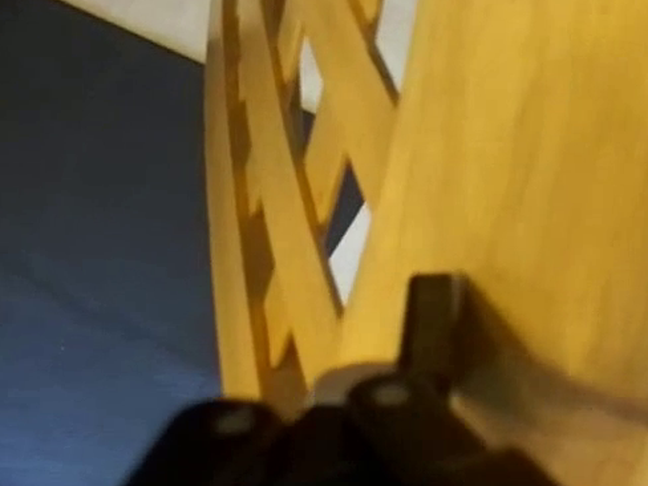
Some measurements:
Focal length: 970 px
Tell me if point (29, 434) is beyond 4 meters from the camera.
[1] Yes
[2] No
2

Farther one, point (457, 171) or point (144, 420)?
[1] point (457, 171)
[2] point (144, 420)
2

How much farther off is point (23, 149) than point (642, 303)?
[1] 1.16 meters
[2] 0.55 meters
1

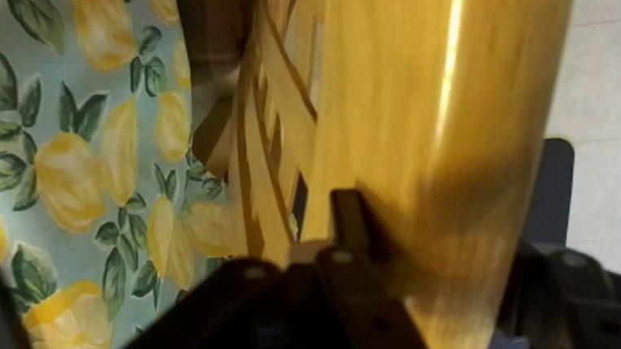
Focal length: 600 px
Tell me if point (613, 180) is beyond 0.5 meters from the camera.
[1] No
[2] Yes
2

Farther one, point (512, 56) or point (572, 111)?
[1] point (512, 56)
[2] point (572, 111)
2

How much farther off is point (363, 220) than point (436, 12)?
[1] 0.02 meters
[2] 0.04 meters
2

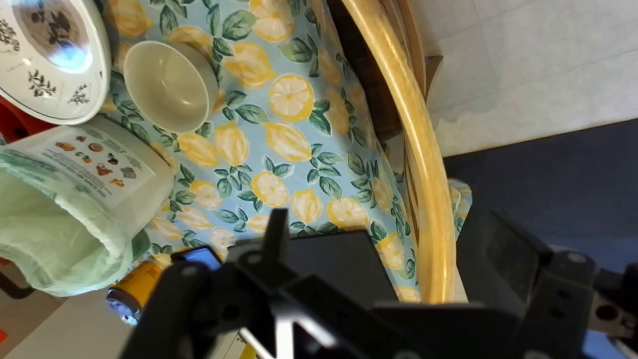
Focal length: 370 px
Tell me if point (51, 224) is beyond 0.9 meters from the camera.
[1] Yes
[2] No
2

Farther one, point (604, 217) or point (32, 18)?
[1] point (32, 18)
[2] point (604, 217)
2

